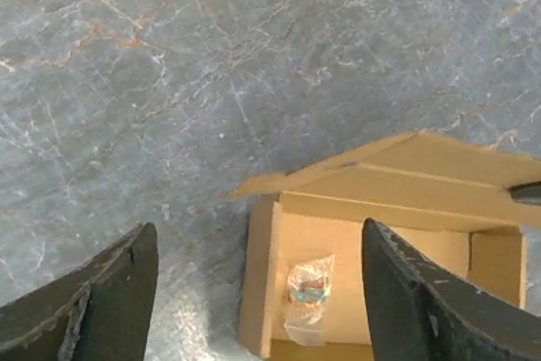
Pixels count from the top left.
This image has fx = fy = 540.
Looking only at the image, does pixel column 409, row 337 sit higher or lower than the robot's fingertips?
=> lower
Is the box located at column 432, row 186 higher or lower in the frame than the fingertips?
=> higher
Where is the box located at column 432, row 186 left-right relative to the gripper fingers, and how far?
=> right: 8.2 centimeters
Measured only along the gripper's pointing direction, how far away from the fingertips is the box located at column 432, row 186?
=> ~7.7 centimeters
